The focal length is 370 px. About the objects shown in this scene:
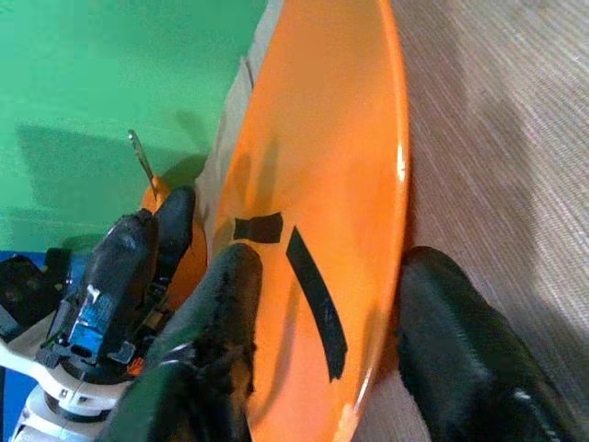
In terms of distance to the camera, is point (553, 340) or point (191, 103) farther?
point (191, 103)

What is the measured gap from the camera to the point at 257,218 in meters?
0.240

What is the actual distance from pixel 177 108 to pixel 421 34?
0.295 meters

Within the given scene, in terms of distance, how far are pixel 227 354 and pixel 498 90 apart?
102mm

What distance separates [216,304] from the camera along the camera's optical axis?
2.79 inches

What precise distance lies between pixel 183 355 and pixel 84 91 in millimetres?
361

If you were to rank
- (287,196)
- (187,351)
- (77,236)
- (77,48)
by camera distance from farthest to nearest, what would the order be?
(77,236) > (77,48) > (287,196) > (187,351)

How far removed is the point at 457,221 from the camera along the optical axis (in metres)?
0.112

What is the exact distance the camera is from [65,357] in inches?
7.90

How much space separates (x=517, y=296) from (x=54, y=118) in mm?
412

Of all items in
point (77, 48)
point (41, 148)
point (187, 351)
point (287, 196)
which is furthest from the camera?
point (41, 148)

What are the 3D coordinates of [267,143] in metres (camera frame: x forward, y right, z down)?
(0.237, -0.018, -0.046)

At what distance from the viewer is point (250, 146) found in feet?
0.876

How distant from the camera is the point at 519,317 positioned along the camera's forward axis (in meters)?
0.094

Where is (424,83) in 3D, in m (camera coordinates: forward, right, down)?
(0.133, 0.046, -0.047)

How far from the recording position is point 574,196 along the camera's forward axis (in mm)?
87

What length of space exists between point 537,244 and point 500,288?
1.5cm

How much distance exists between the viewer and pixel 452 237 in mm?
113

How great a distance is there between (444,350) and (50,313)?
0.238 meters

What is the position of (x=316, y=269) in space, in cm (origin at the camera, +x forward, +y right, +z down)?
(14.9, 0.8, 2.1)

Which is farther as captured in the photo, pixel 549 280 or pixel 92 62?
pixel 92 62

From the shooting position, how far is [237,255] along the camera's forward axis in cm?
9.5

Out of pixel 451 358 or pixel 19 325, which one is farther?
pixel 19 325
